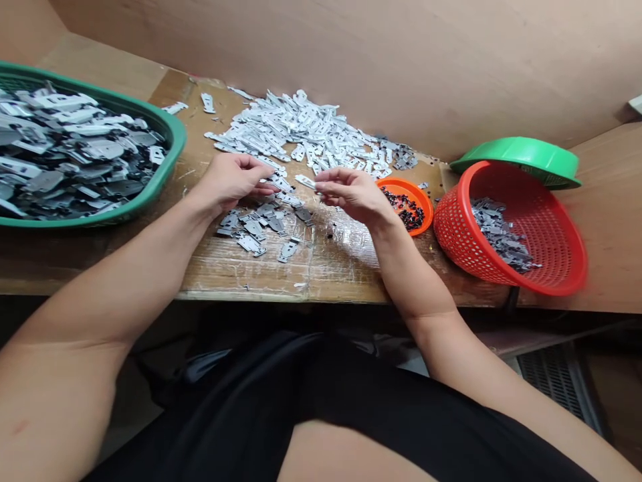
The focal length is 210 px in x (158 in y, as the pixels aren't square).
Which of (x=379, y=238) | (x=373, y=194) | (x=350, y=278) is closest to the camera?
(x=373, y=194)

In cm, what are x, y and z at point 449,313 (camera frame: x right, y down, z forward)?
(21.2, 15.6, 32.9)

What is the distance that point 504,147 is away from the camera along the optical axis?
1.509 ft

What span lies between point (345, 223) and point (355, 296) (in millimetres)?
194

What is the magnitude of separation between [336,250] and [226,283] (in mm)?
201

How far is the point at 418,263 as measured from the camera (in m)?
0.34

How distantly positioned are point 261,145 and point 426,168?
0.47 metres

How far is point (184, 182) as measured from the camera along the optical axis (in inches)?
15.21

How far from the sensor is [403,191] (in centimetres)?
51.1

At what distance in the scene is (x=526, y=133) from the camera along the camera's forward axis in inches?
20.12

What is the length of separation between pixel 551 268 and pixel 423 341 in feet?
1.58

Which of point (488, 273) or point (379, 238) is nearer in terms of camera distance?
point (379, 238)

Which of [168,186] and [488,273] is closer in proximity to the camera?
[168,186]

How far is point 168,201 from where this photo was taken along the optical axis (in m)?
0.37

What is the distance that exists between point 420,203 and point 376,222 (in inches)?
10.19

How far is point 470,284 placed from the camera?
497mm

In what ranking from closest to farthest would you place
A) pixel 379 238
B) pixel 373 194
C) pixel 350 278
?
pixel 373 194 → pixel 379 238 → pixel 350 278

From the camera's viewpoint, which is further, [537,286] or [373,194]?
[537,286]

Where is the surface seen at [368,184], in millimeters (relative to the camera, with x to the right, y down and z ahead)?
(75, -116, 328)

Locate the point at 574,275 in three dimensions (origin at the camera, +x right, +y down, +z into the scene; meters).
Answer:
(0.590, 0.105, 0.444)

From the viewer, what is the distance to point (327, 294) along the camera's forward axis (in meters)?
0.38

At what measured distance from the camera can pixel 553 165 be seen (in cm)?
42.5

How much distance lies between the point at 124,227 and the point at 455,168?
78.7 cm
